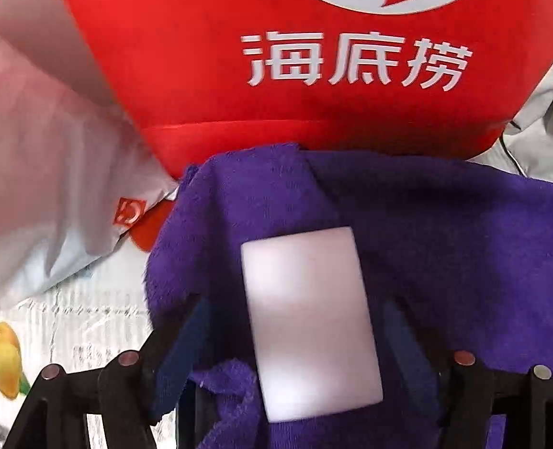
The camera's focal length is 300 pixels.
**Question:** Distance of point 251,179 from the lens, in centimeters? Reply in plain English.
**Answer:** About 14.4 centimetres.

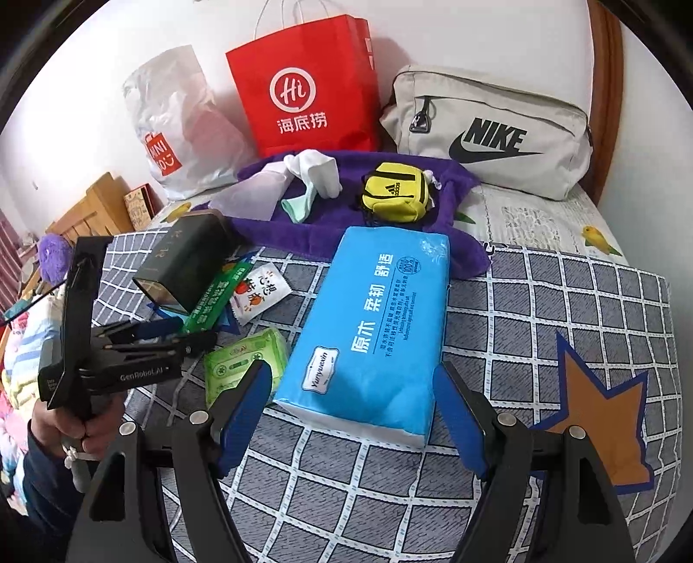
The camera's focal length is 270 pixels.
**Question:** Distance of point 189,380 from the lens, in centimeters? Reply in plain English.
**Answer:** About 20.8 centimetres.

